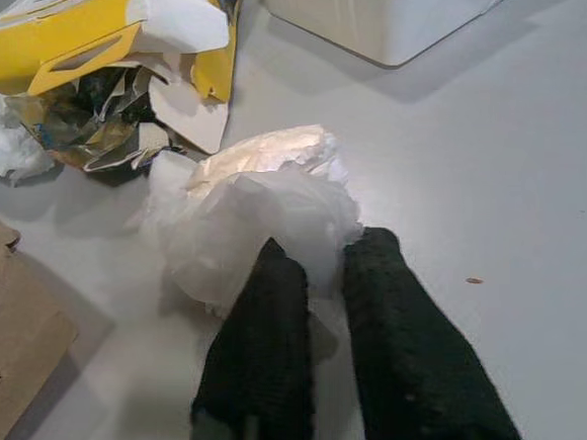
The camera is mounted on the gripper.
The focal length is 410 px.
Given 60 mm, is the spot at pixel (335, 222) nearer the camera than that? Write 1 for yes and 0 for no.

0

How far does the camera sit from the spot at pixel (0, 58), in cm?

The depth is 15.1 cm.

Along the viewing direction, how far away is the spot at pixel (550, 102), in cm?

It's 14.5 cm away.

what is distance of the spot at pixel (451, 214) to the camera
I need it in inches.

Its depth is about 5.0 in.

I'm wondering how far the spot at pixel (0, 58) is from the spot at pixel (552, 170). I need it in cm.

~19.4 cm

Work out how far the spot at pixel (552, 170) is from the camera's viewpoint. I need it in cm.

12.9 cm or so.

